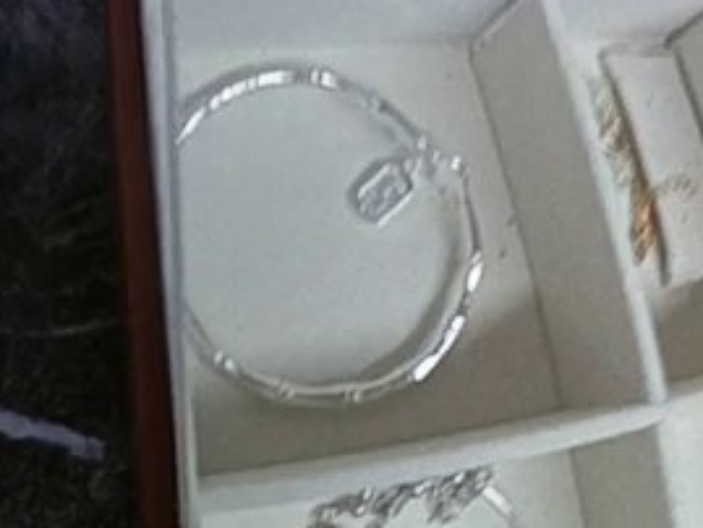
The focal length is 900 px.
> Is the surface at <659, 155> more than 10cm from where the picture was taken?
yes
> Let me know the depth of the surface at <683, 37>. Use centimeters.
The surface at <683, 37> sits about 19.0cm away.
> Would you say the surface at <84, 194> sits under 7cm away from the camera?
no
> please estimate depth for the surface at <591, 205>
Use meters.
Its depth is about 0.169m.
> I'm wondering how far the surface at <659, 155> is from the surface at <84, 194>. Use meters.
Approximately 0.125m.
